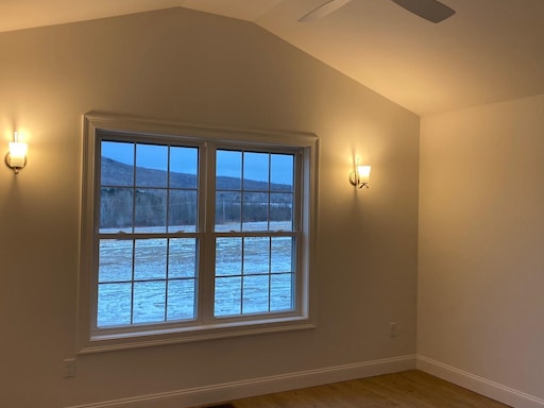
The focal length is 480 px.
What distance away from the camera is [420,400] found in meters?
3.86

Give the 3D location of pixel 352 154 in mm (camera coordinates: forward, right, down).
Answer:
(4276, 711, -441)

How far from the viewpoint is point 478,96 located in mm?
3915

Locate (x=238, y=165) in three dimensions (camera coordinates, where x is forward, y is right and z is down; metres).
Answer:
(3.92, -0.28, -0.32)

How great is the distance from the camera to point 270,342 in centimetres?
391

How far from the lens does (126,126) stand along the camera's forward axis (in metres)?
3.35

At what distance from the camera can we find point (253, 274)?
398 cm

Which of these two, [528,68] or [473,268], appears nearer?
[528,68]

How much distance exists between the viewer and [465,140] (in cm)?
420

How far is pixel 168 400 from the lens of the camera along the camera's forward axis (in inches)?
137

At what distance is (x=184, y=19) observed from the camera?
3557 mm

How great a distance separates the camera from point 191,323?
145 inches

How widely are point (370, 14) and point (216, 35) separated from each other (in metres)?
1.18

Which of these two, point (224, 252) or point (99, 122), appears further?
point (224, 252)

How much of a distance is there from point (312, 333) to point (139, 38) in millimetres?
2717

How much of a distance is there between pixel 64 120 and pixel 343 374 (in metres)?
3.07

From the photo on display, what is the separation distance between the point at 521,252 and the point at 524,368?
0.87 metres

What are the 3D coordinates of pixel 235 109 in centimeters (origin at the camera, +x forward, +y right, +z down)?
(376, -29, -74)

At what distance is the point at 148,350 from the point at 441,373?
2.62 metres

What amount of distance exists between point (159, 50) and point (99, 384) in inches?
94.7
